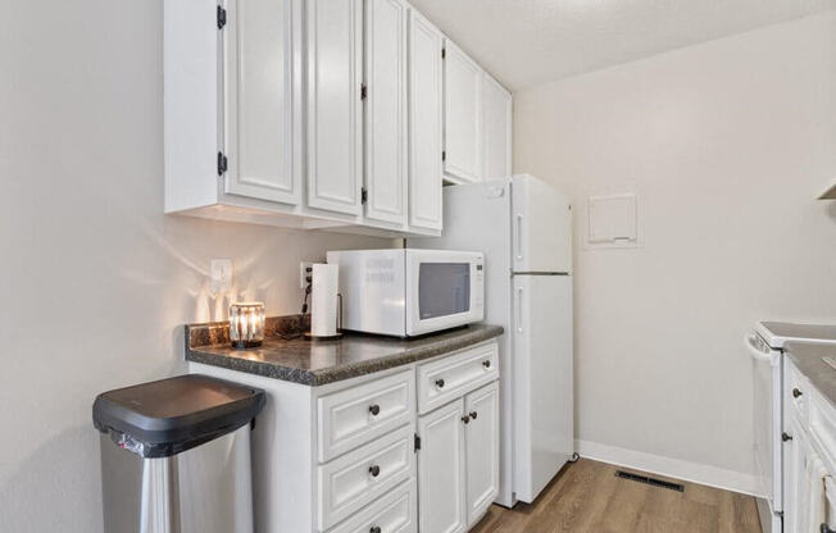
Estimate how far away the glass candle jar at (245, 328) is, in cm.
149.9
